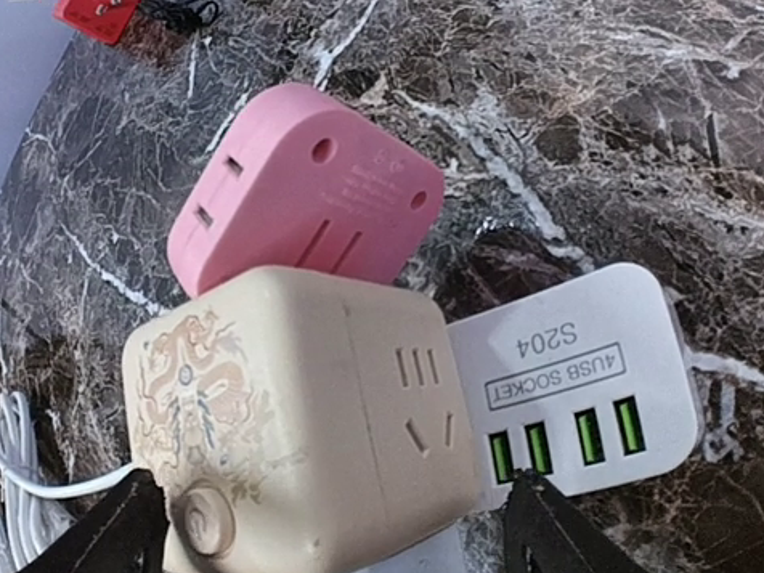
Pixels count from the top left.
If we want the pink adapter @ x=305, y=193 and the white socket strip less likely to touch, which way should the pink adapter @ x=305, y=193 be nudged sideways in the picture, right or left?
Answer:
left
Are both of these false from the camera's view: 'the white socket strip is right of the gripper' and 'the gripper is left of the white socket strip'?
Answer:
no
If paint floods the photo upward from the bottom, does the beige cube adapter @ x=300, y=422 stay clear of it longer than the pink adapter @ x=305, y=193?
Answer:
no
